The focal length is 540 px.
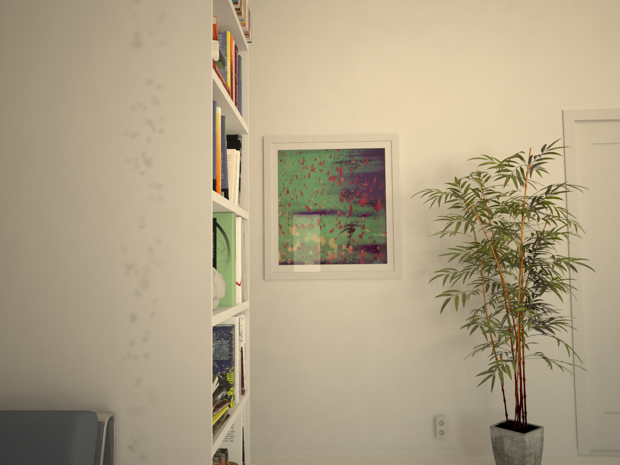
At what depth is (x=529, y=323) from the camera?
102 inches

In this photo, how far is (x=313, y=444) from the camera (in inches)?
124

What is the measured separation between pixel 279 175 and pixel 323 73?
69 centimetres

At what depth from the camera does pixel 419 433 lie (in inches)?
124

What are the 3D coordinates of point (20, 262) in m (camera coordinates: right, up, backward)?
(-0.82, -0.10, -1.52)

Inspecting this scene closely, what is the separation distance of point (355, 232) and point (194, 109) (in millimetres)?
1833

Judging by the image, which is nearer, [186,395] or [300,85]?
[186,395]

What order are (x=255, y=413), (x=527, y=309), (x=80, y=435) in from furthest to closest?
(x=255, y=413) > (x=527, y=309) > (x=80, y=435)

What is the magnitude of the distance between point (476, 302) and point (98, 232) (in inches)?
92.1

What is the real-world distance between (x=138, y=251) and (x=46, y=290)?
281 mm

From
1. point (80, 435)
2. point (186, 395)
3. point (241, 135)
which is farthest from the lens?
point (241, 135)

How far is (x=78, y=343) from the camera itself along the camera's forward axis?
150 cm

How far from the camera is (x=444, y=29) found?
3.30m

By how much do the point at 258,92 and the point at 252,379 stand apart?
1744 millimetres

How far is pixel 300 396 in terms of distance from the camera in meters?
3.18

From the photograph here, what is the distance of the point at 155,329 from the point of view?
1.49 metres

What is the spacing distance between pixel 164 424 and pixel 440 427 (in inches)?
82.4

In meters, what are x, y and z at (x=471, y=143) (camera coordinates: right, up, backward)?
(0.98, 0.52, -3.25)

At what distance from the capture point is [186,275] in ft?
4.92

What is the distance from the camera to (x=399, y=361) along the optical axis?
3.18 meters

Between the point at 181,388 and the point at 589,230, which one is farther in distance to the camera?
the point at 589,230

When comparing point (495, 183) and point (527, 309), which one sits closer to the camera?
point (527, 309)

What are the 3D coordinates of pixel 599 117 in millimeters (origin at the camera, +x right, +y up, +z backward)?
(1738, 664, -3220)
